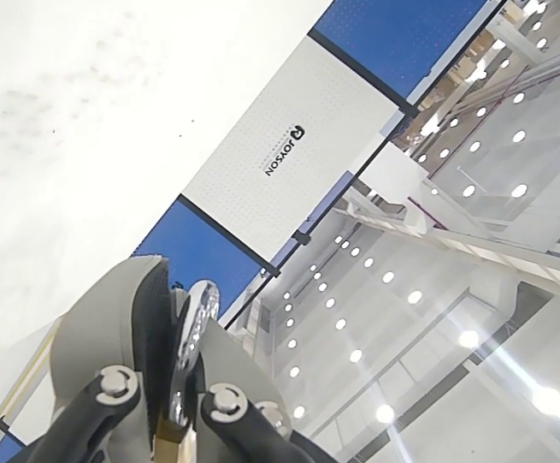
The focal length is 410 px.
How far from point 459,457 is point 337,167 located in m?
3.553

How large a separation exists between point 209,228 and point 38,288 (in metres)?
3.156

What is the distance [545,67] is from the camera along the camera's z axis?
660.0 cm

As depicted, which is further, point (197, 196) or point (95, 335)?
point (197, 196)

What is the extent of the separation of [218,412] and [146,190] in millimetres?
419

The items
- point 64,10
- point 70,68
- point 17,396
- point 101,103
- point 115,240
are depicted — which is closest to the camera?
point 64,10

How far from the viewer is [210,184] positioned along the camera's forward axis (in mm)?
3439

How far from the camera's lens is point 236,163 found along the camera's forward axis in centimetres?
341.6

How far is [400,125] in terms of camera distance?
3.431 metres

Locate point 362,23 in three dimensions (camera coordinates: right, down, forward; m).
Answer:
(0.561, -1.455, 3.318)

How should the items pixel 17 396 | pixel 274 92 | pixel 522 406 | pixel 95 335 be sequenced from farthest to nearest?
pixel 522 406
pixel 17 396
pixel 274 92
pixel 95 335

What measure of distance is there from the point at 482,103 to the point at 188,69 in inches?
309.73

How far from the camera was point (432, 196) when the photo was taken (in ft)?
20.400

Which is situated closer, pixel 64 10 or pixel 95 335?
pixel 95 335

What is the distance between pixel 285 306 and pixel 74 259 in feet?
24.354

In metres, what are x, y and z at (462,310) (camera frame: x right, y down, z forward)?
(2.346, 1.044, 5.828)

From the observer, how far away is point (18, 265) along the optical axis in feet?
0.915

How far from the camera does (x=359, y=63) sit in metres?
3.361

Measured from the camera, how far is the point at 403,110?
3.390m

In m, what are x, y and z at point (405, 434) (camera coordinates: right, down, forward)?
(1.637, 2.591, 5.338)

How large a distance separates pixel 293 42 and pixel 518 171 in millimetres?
6455

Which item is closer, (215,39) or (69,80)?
(69,80)

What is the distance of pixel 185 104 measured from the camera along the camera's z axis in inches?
14.79
